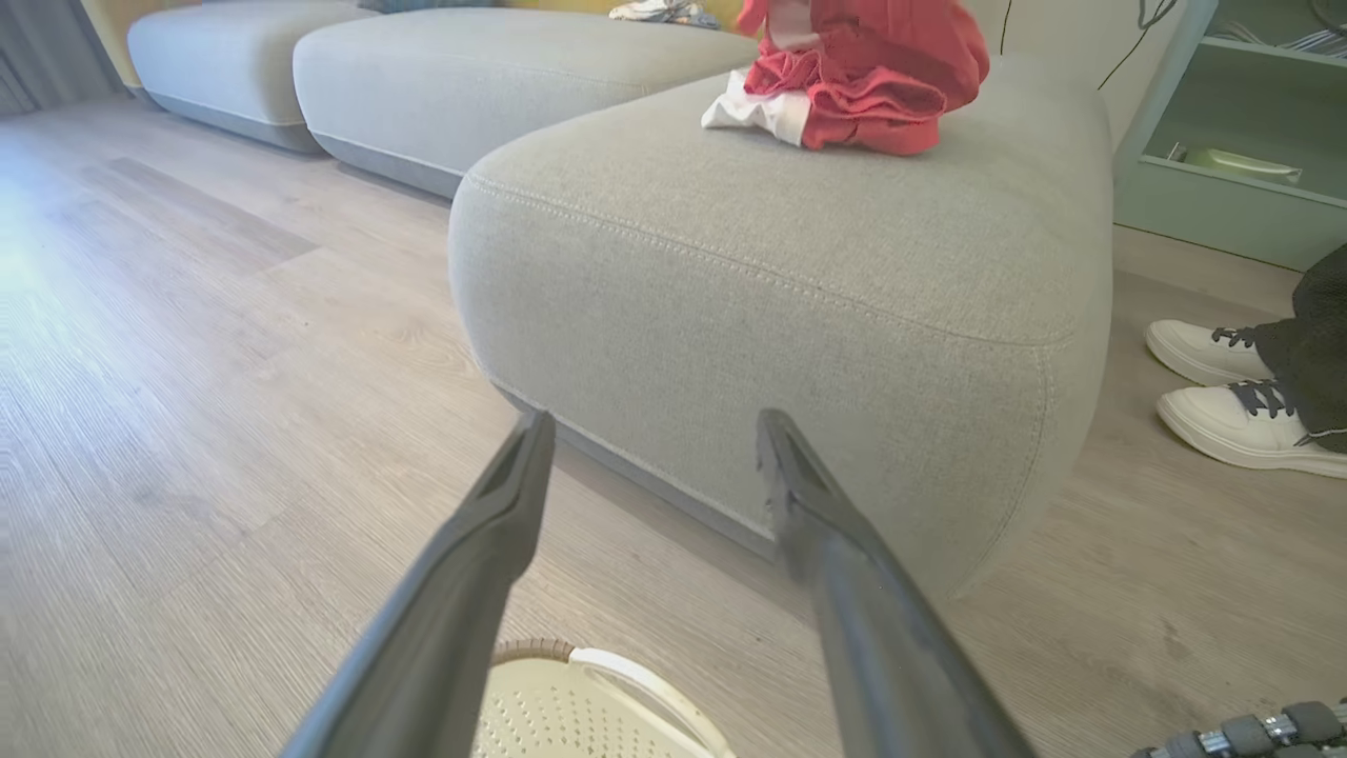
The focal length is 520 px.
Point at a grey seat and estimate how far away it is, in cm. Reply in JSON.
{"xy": [788, 263], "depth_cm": 33.1}
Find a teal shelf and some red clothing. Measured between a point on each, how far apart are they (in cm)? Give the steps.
Teal shelf: at (1232, 125), depth ≈ 111.8 cm
Red clothing: at (864, 91), depth ≈ 37.7 cm
Difference across the image ≈ 121.6 cm
Depth difference = 111.8 − 37.7 = 74.1 cm
Total distance = √(difference across the image² + depth difference²) = √(121.6² + 74.1²) = 142.4 cm
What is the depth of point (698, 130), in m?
0.456
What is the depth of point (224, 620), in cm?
48.4
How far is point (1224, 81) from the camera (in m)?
1.090
